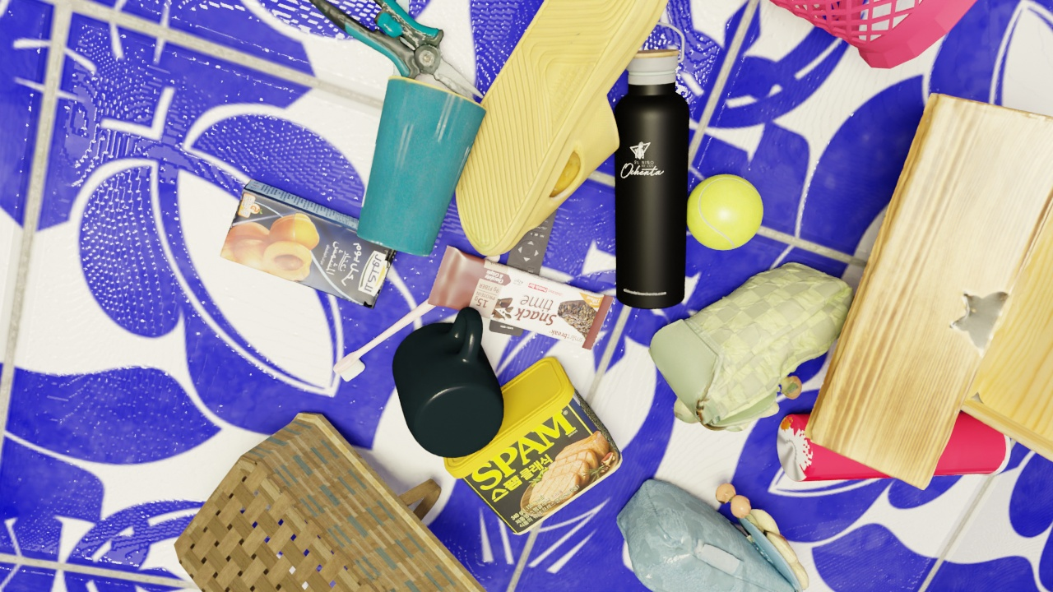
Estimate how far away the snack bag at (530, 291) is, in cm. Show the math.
Opposite edges: (437, 273), (602, 325)
Physical size parallel to the image plane ≈ 15.2 cm
Size in pixels = √((602 - 437)² + (325 - 273)²) = 173 px
Focal length ≈ 750 px
Distance from the camera = focal length × physical size / size in pixels = 750 × 15.2 / 173 = 65.9 cm
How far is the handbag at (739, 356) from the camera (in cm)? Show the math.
Opposite edges: (673, 391), (852, 290)
Physical size parallel to the image plane ≈ 18.8 cm
Size in pixels = √((852 - 673)² + (391 - 290)²) = 206 px
Distance from the camera = focal length × physical size / size in pixels = 750 × 18.8 / 206 = 68.4 cm
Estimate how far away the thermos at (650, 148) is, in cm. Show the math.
Opposite edges: (662, 23), (661, 309)
Physical size parallel to the image plane ≈ 24.0 cm
Size in pixels = √((662 - 661)² + (309 - 23)²) = 286 px
Distance from the camera = focal length × physical size / size in pixels = 750 × 24.0 / 286 = 62.9 cm
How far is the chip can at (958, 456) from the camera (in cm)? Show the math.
Opposite edges: (777, 448), (1008, 446)
Physical size parallel to the image plane ≈ 23.8 cm
Size in pixels = √((1008 - 777)² + (448 - 446)²) = 231 px
Distance from the camera = focal length × physical size / size in pixels = 750 × 23.8 / 231 = 77.3 cm
